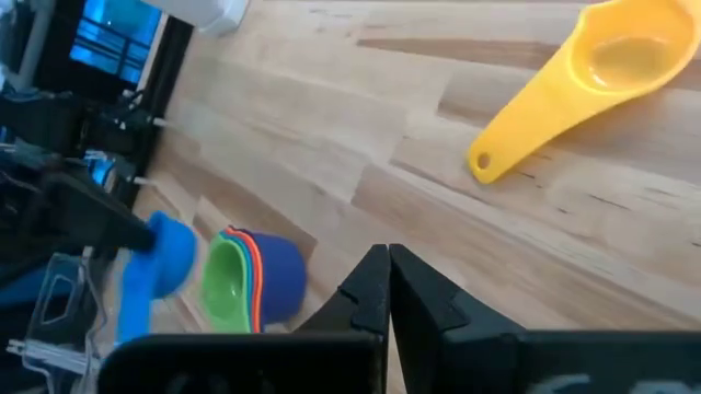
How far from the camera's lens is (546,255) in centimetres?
20.3

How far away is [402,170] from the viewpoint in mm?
277

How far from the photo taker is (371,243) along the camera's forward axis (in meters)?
0.28

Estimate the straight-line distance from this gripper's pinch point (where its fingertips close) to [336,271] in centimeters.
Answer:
19.9

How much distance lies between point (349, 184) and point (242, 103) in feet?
0.74

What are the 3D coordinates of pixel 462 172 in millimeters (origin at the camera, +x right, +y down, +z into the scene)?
(74, -18, 245)

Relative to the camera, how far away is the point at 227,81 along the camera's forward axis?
48.7 centimetres

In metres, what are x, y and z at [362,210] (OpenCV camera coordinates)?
(0.005, 0.010, 0.297)

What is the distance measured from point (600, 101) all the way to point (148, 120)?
63.9cm

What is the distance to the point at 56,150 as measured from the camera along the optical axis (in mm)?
514

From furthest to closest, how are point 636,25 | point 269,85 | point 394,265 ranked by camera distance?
point 269,85
point 636,25
point 394,265

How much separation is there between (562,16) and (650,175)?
0.365ft

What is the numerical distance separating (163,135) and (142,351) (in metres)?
0.65

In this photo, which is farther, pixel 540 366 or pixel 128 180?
pixel 128 180

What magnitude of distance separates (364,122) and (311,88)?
0.293 feet

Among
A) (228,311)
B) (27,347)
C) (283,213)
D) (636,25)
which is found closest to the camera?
(636,25)

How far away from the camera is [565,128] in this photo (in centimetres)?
19.2

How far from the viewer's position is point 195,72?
1.842 feet

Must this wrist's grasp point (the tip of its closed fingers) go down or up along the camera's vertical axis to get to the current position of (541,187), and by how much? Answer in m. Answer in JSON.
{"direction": "up", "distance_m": 0.025}

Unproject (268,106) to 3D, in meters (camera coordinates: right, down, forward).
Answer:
(-0.101, -0.107, 0.411)

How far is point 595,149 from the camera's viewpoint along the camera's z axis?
19.6cm

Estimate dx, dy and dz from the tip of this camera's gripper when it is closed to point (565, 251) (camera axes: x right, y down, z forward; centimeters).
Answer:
(10.7, 1.1, 8.8)

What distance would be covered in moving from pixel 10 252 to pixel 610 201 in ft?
1.15

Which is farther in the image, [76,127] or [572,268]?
[76,127]

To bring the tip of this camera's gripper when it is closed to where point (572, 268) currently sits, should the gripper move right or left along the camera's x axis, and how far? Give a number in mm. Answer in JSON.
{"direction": "right", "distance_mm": 108}

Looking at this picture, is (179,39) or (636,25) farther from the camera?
(179,39)

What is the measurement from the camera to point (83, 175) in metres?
0.26
